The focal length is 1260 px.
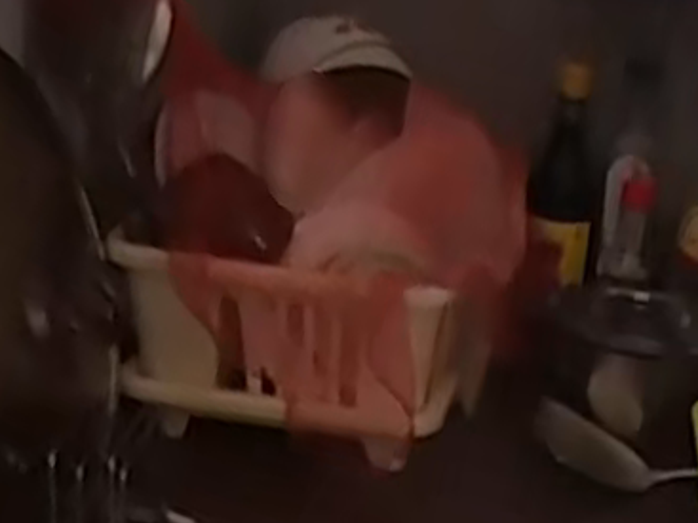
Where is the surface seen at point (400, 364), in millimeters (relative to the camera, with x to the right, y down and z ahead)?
(37, 75, 910)

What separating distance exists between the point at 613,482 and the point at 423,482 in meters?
0.145

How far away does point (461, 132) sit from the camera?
1.102 meters

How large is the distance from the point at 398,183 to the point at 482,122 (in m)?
0.101

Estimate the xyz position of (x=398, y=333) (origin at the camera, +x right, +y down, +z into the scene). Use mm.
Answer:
(36, 52, 902)

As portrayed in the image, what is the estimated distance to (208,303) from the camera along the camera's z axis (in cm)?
92.6

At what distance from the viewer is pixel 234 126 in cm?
102.8

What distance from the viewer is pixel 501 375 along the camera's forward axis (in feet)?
3.402

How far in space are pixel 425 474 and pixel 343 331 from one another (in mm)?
129

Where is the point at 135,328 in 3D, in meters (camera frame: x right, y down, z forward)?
(-0.163, 0.052, 0.972)

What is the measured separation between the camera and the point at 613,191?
1209mm

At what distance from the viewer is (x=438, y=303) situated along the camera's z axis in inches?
35.28

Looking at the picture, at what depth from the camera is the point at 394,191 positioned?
1102 mm

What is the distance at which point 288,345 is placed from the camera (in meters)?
0.930

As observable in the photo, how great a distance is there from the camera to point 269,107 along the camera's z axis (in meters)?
1.080

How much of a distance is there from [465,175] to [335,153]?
119 mm

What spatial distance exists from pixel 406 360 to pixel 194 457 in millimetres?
201

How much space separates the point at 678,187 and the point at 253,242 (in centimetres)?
45.6
